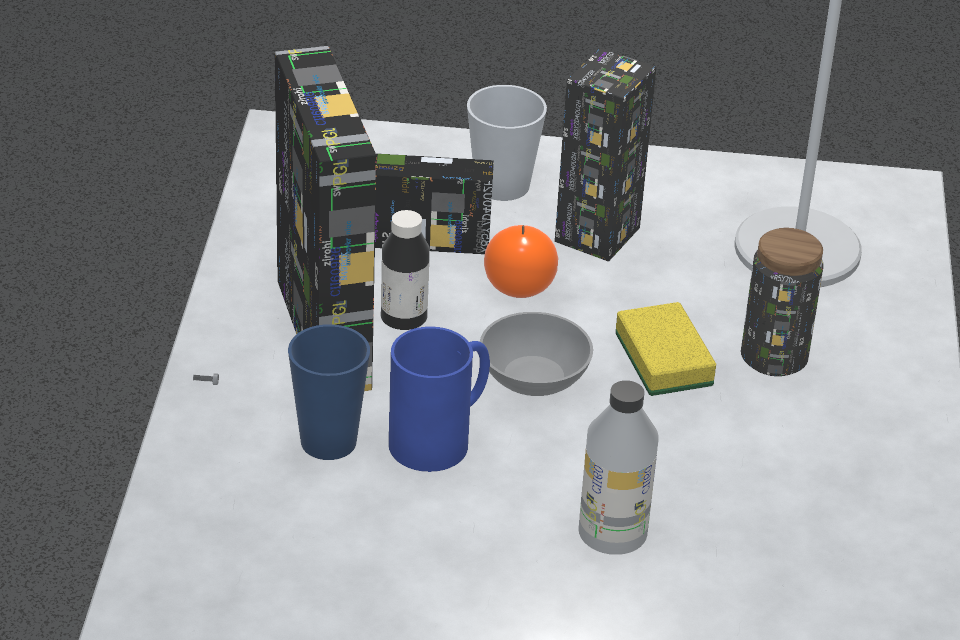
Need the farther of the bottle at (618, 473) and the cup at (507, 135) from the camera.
the cup
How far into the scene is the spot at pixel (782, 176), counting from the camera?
2.68 m or so.
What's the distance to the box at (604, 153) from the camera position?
Close to 2.47 m.
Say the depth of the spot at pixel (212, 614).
Roughly 2.11 m.
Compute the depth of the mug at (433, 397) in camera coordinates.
Close to 2.21 m.
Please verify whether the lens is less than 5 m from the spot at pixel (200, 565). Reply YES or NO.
YES
